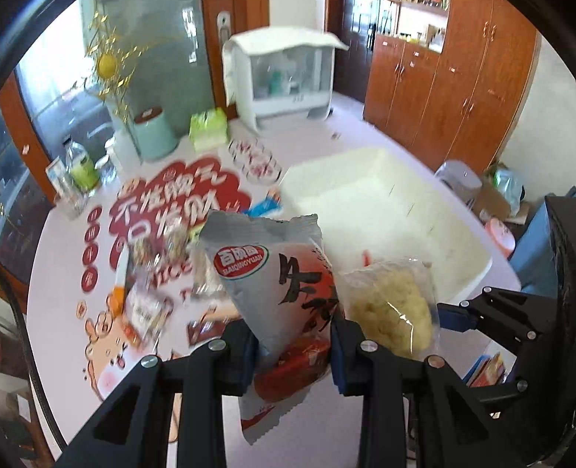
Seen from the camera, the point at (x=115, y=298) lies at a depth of 27.4 centimetres.
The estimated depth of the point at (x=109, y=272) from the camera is 33.9 centimetres.
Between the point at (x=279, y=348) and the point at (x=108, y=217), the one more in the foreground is the point at (x=279, y=348).
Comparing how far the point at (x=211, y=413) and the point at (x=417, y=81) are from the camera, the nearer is the point at (x=211, y=413).
